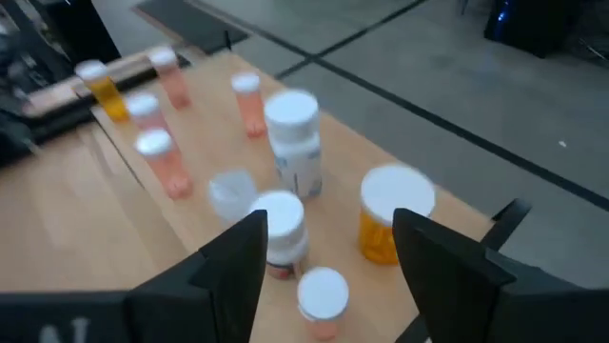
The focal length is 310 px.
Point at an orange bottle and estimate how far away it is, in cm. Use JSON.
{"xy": [155, 147], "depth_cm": 24.0}
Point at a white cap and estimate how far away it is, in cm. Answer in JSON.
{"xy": [322, 285], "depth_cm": 17.9}
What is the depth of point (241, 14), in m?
2.435
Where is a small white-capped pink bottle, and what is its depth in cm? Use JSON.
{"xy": [162, 56], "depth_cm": 36.0}
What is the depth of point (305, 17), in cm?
235.9
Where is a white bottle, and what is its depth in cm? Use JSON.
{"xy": [290, 108], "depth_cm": 21.9}
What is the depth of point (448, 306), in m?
0.074
